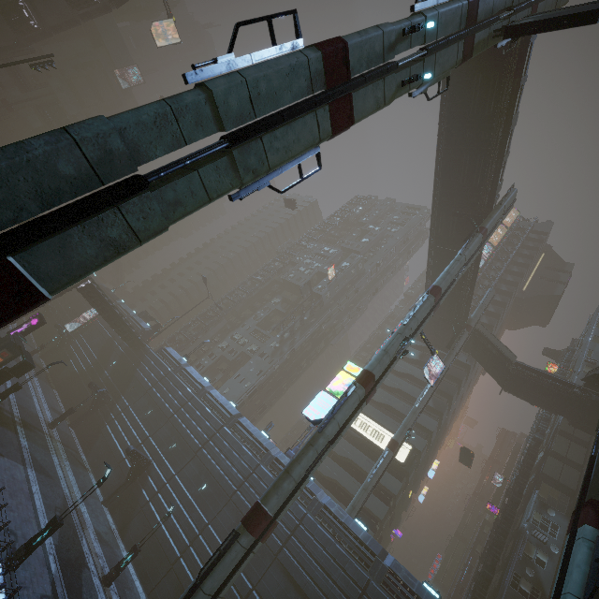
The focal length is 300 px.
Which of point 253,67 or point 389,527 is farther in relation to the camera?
point 389,527

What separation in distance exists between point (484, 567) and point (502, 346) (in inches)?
898

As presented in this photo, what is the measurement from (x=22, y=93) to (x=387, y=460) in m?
92.4

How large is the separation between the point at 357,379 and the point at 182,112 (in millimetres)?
15811

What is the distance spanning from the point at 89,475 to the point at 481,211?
47104 millimetres

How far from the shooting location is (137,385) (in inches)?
1523

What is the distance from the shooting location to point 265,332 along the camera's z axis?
6069 cm

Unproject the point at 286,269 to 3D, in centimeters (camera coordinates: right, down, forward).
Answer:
(-308, -741, 7300)

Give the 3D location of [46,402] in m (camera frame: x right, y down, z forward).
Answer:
(-29.32, 11.98, 34.69)

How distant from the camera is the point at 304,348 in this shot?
6303 centimetres

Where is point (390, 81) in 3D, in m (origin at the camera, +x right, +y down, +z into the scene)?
(2.99, -7.12, 9.80)

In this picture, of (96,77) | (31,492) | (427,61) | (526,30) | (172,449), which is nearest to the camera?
(427,61)

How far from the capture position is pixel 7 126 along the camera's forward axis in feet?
220

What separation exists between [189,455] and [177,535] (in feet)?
21.7

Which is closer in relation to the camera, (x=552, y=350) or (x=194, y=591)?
(x=194, y=591)

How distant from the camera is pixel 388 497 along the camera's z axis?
114 ft

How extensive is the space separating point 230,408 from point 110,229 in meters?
31.8

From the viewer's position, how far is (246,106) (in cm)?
653

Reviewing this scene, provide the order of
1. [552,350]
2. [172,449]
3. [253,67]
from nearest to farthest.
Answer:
[253,67] → [172,449] → [552,350]

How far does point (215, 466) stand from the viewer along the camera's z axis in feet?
94.0

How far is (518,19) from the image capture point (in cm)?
1559

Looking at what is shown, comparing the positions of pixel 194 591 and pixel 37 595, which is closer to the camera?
pixel 194 591

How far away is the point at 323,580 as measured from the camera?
832 inches
